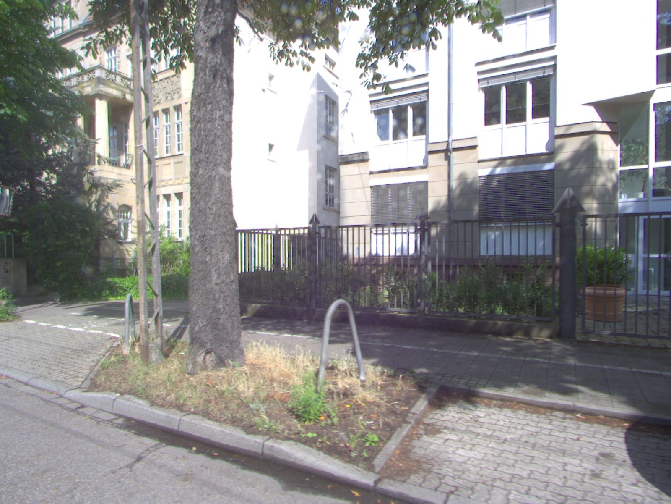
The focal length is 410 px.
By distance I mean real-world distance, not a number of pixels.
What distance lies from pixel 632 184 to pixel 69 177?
21479 mm

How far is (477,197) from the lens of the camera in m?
13.1

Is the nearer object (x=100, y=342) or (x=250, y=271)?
(x=100, y=342)

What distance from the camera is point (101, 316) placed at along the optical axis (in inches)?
400

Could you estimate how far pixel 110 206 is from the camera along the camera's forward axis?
729 inches

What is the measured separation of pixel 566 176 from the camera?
11.9 metres

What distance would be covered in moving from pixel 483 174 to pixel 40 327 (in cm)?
1249

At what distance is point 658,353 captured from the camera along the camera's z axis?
586 cm

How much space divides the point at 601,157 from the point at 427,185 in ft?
16.2

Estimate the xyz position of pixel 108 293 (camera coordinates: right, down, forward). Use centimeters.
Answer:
(-794, 141, 1438)

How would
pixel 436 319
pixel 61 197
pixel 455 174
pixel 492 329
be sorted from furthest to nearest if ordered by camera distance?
pixel 61 197, pixel 455 174, pixel 436 319, pixel 492 329

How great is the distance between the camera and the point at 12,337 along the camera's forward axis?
8197mm

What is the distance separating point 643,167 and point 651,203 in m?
0.99

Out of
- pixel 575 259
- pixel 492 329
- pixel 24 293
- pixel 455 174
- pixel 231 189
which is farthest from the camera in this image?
pixel 24 293

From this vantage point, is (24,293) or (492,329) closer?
(492,329)

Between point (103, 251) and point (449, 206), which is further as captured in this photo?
point (103, 251)

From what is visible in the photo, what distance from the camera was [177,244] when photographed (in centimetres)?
1950

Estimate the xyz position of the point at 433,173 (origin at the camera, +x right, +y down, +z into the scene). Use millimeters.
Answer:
(3264, -2518, 13802)

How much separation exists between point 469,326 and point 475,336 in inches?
9.0

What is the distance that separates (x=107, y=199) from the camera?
19820 millimetres

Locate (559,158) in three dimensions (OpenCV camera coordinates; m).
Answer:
(6.50, -2.58, 11.98)

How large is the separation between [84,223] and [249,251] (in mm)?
7325

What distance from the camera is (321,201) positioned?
23.3 m
